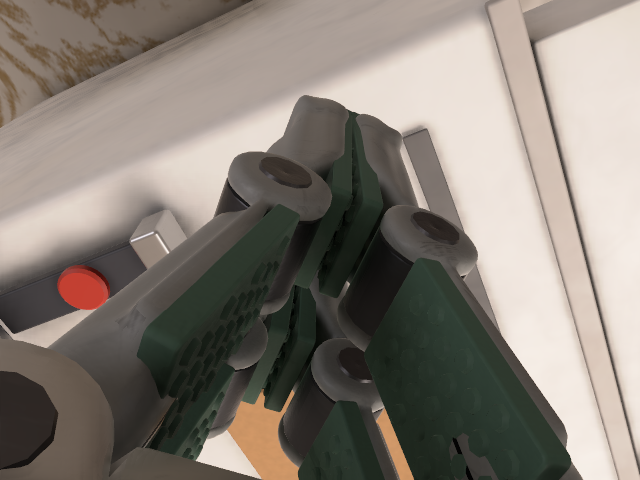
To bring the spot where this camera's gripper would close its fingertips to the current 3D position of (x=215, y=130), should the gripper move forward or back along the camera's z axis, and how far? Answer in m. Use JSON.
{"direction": "forward", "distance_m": 0.208}

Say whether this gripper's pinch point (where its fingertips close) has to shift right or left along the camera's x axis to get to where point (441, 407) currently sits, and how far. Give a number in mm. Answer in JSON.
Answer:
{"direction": "right", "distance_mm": 17}

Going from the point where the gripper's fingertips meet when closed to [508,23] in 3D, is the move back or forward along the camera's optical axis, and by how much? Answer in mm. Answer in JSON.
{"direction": "forward", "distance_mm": 168}

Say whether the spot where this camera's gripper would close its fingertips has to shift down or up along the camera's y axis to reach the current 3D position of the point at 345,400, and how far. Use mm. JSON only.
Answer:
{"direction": "down", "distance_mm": 28}

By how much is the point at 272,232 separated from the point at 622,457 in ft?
1.57

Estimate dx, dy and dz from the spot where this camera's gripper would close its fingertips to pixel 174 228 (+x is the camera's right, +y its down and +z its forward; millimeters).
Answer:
(-86, -5, 221)

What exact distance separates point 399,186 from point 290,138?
0.02m

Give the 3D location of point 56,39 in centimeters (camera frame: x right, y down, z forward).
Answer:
(-53.1, -40.4, 116.8)

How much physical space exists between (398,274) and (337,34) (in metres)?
0.35

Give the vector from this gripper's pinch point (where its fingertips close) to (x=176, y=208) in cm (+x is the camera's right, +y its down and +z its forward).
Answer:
(-8.7, -1.8, 23.1)

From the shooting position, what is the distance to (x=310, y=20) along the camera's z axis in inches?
20.58

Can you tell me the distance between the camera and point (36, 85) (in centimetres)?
121.5

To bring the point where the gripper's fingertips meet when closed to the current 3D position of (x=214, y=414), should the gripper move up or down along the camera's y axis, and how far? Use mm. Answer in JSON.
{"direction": "down", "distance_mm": 29}

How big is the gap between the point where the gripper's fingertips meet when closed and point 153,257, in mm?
228

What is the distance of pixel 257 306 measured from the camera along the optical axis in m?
0.08

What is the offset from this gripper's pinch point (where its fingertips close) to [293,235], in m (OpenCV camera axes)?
(-0.001, 0.001, -0.046)

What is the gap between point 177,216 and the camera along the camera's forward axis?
14.28 inches

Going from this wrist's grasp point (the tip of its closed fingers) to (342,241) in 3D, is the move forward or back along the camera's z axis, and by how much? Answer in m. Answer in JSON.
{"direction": "back", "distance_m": 0.033}

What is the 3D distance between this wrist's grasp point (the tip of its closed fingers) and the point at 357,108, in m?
0.21

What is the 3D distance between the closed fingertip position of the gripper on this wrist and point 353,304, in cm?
3.9
